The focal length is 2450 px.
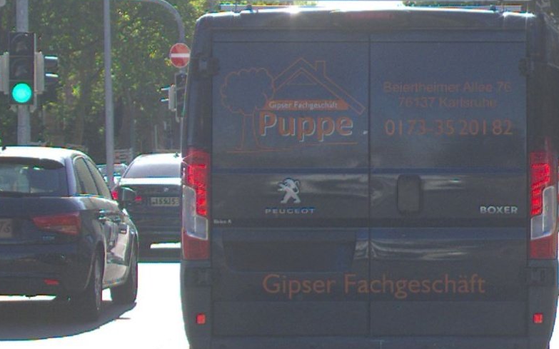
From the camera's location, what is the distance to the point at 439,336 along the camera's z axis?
12671 millimetres

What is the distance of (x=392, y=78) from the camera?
1264 centimetres

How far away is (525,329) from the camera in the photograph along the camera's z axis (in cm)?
1263

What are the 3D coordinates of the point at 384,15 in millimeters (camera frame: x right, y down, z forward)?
(594, -900, 13877)

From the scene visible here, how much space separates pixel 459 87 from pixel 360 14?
635 mm

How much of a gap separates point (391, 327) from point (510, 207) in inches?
34.4

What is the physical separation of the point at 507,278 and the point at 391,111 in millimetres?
1051

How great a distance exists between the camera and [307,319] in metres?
12.7

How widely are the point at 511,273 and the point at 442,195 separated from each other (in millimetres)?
541

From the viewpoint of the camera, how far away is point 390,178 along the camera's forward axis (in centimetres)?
1259

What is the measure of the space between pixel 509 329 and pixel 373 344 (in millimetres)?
707

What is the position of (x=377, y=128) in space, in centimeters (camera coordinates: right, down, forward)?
(50, -24, 1263)

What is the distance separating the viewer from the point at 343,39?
41.5 ft

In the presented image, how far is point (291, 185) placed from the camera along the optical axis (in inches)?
498

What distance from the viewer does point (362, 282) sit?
41.3 feet

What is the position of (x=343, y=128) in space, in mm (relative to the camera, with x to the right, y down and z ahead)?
(333, -238, 12662)

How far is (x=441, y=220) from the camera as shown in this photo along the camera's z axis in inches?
495

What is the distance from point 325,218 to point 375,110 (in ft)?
2.02
